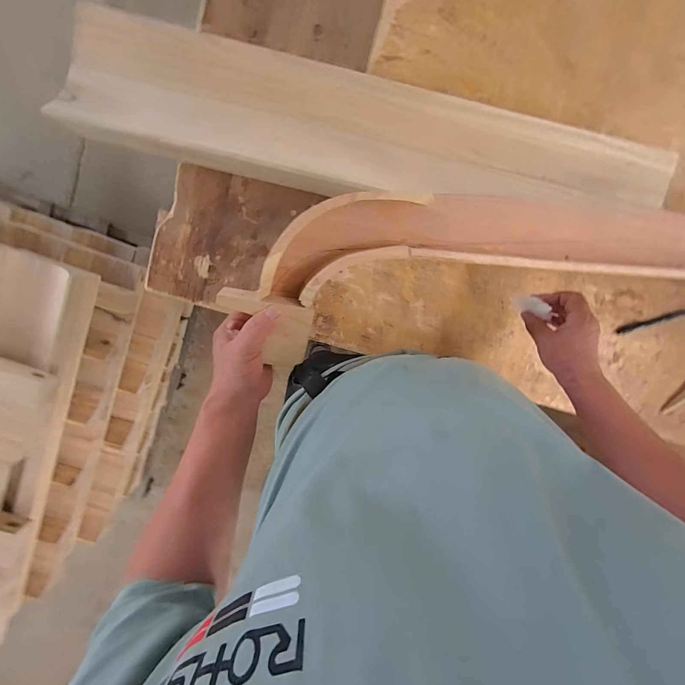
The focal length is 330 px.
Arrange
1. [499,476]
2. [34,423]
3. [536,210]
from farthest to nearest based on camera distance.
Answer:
[34,423], [536,210], [499,476]

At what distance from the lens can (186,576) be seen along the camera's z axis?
32.1 centimetres

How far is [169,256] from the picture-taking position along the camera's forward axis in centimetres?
56.9

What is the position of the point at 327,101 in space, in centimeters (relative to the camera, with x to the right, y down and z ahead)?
(-2.1, -35.1, 47.6)

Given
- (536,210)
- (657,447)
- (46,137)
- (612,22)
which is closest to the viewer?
(657,447)

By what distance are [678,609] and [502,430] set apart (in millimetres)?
114

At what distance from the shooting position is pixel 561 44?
1.728 ft

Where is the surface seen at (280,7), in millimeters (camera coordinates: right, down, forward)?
(-98, -532, 517)

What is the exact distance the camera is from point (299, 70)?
471mm

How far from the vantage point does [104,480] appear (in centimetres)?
102.0

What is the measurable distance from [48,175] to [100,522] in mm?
1230

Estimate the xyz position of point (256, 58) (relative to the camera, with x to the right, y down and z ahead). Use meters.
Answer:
(-0.123, -0.408, 0.469)

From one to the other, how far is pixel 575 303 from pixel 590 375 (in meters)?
0.101

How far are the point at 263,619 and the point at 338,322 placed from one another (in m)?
0.466

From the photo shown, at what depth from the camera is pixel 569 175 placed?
0.513m

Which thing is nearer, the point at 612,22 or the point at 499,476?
the point at 499,476

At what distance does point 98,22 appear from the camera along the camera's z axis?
45.4 cm

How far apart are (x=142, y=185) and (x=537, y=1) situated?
120.4 centimetres

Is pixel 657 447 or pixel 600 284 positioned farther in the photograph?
pixel 600 284

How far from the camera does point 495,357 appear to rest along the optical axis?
0.606 m

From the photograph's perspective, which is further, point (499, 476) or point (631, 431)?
point (631, 431)

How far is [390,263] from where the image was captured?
1.902ft

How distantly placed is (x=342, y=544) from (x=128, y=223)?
135.3cm
